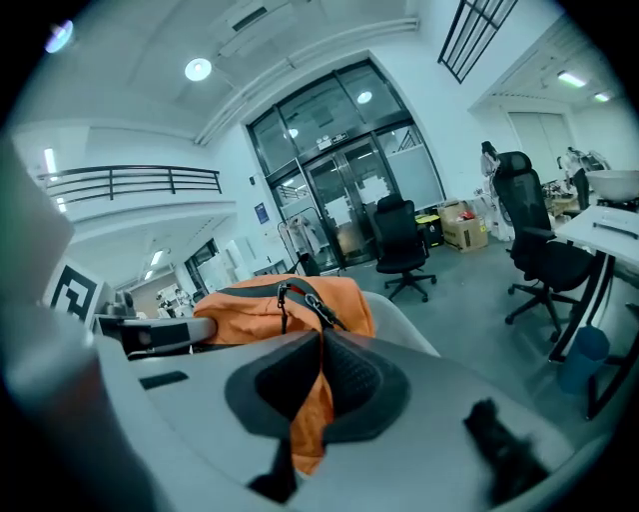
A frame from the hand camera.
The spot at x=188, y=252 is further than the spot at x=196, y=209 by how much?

2.06 meters.

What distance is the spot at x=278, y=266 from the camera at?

3.46 meters.

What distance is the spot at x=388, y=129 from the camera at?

2.43 meters.

